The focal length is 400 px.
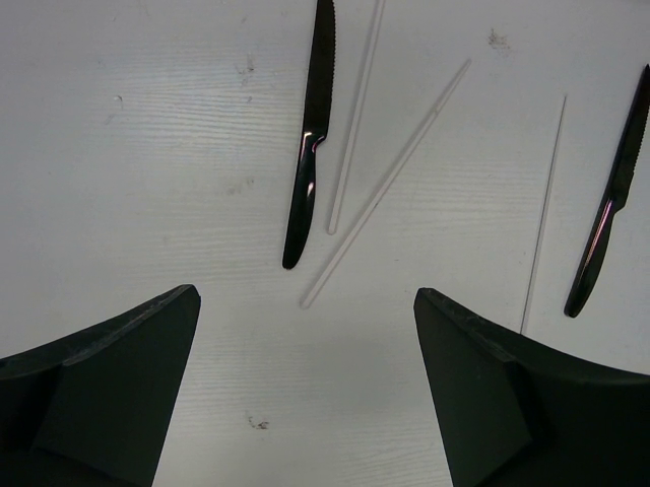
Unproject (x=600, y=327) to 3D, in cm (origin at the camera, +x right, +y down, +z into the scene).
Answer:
(24.4, 6.7, 34.2)

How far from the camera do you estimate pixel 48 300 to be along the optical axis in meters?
0.286

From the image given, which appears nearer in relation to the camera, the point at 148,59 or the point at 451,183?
the point at 148,59

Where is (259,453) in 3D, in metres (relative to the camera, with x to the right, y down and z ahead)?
(-0.049, 0.162, 0.316)

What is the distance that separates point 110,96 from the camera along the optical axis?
0.912 ft

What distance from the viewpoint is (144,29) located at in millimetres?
277

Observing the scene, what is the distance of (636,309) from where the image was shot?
34.4cm

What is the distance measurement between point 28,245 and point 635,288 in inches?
19.26

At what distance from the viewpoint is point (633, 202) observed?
334 millimetres

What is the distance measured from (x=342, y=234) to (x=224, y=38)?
0.167m

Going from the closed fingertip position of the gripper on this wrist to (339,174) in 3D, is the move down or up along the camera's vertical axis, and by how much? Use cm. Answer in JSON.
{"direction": "up", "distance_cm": 7.5}

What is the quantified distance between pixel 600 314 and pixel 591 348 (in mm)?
31

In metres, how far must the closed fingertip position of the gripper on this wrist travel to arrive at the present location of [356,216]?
0.168

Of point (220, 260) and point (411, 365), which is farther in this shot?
point (411, 365)

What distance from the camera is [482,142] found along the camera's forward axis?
31.4 centimetres

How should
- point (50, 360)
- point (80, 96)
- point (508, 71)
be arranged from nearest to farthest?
point (50, 360) < point (80, 96) < point (508, 71)

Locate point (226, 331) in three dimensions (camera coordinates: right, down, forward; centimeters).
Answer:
(-7.2, 6.2, 30.4)

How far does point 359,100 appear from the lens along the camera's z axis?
0.298 m

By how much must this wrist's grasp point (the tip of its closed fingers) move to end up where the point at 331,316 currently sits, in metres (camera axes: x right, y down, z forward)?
(0.014, 0.035, 0.163)

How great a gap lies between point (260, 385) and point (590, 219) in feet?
1.003

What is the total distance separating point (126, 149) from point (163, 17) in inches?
3.80

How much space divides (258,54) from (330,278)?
17.5 centimetres

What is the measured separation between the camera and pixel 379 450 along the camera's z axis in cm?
32.8

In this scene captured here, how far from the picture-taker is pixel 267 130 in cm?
29.3

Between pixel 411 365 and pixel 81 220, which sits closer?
pixel 81 220

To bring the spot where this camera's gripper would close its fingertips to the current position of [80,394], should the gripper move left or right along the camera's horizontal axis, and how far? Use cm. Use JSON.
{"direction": "left", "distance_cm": 4.3}

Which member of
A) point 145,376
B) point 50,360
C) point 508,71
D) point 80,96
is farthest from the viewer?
point 508,71
